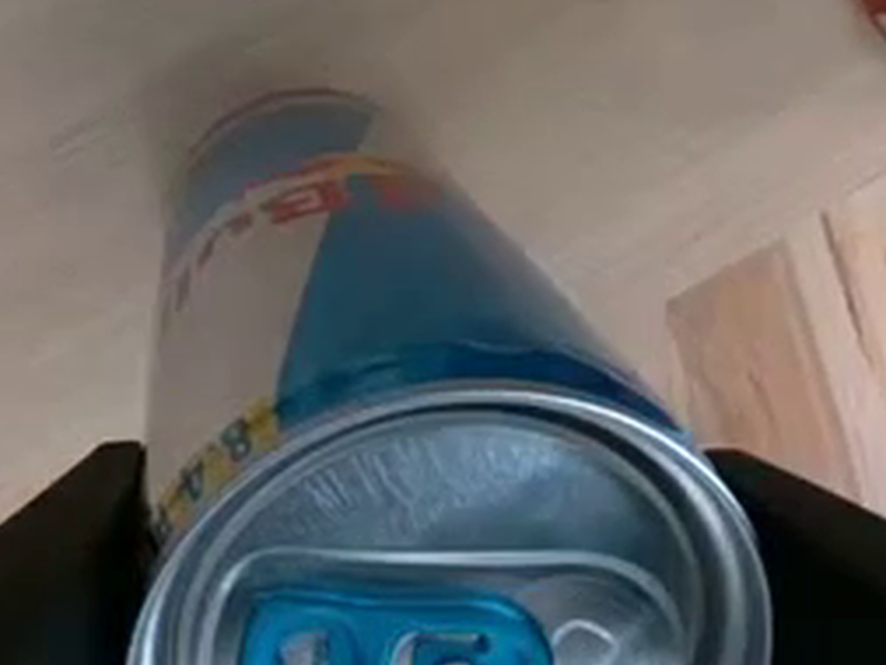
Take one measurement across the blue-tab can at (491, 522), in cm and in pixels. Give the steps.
True span ≈ 4.6 cm
Endpoints: (153, 494), (750, 544)
Apparent span = √((750 − 153)² + (544 − 494)²) = 599 px
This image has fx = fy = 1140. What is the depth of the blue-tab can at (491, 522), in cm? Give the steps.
Distance from the camera = focal length × true span / apparent span = 1140 × 4.6 / 599 = 8.8 cm
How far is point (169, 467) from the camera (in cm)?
9.1
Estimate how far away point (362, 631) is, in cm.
8.6
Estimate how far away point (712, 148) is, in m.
0.22
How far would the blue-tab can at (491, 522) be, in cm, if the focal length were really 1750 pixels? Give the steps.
Distance from the camera = focal length × true span / apparent span = 1750 × 4.6 / 599 = 13.4 cm
